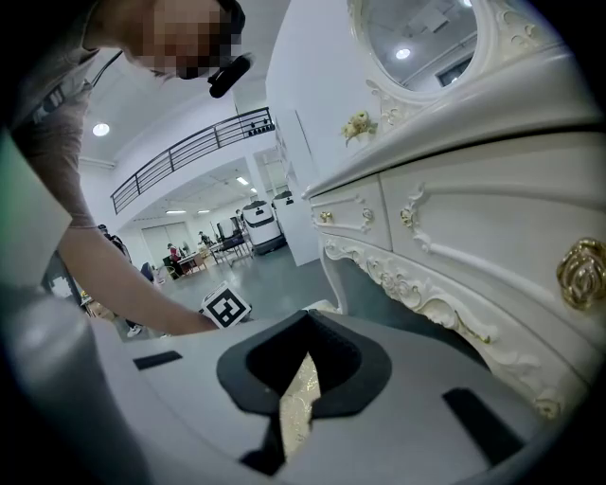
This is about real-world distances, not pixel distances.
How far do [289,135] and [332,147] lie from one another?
2.699ft

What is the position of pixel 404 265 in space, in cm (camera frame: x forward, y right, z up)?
(17.8, 13.8, -3.5)

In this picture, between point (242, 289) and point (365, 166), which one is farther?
point (242, 289)

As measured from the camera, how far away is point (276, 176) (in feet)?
14.255

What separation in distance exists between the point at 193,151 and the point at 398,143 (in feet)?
16.306

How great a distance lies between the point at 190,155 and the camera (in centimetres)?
296.6

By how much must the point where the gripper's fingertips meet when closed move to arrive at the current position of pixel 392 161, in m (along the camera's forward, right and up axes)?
(0.023, 0.099, 0.138)

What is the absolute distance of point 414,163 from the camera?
112 millimetres

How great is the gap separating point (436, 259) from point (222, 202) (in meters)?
5.571

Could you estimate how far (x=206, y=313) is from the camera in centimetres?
20.2

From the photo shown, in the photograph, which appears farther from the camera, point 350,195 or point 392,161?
point 350,195

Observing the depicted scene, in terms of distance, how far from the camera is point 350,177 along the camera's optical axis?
0.221 meters

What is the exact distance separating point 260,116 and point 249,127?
47.4 centimetres

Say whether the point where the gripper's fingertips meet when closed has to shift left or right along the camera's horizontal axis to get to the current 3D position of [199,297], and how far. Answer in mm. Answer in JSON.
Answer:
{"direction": "left", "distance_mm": 1676}

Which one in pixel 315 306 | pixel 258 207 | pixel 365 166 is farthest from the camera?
pixel 258 207

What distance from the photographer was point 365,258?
28.0 centimetres

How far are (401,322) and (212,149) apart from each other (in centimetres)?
493.2

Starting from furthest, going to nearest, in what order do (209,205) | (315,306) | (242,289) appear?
(209,205), (242,289), (315,306)

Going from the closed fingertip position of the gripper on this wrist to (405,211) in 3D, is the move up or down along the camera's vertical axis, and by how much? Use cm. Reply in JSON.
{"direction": "up", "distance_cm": 8.8}

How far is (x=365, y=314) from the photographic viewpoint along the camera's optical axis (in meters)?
0.818

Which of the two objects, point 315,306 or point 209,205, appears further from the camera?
point 209,205

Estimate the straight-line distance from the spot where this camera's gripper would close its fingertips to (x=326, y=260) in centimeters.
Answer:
57.5

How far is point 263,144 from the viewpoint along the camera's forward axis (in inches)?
127.16

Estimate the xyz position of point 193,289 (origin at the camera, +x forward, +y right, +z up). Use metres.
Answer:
(2.312, -2.226, -0.951)

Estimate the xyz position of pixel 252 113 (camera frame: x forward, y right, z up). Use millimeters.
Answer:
(3154, -1564, 3659)

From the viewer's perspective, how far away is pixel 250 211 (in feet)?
9.226

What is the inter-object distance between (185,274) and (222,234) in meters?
2.469
